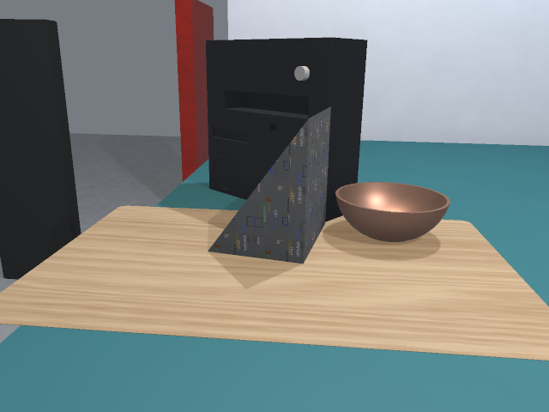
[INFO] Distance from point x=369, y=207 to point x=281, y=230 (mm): 158 mm
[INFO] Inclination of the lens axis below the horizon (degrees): 17°
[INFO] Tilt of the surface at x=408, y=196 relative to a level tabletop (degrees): 67°
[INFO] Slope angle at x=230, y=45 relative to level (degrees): 90°
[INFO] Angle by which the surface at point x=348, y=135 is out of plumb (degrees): 0°
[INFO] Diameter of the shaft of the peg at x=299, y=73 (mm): 15 mm
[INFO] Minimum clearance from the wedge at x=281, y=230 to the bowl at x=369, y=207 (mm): 12 mm
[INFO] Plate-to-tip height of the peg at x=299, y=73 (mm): 8 mm
